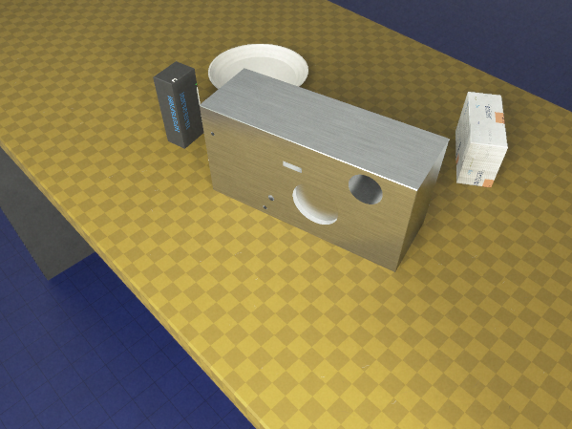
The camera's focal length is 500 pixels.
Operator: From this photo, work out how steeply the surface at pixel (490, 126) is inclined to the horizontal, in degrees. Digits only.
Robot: 0
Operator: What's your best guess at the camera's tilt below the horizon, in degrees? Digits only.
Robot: 48
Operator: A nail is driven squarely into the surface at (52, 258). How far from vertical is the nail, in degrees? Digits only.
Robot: 90
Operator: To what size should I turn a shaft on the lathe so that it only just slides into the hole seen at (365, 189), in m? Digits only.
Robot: 0.031
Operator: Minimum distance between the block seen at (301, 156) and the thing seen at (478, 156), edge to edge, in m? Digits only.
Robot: 0.073
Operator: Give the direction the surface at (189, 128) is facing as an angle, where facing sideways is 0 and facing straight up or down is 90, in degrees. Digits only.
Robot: 0
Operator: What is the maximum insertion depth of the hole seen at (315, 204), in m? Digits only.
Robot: 0.006
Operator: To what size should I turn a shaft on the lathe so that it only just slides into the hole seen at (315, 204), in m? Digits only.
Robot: 0.048
